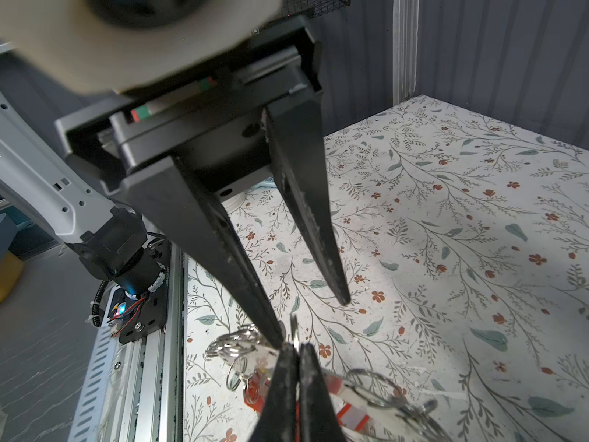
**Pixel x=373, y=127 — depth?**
0.641m

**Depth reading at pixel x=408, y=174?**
0.480m

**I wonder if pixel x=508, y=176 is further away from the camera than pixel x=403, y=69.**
no

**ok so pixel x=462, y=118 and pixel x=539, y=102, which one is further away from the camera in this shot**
pixel x=462, y=118

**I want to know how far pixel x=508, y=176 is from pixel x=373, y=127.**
0.321m

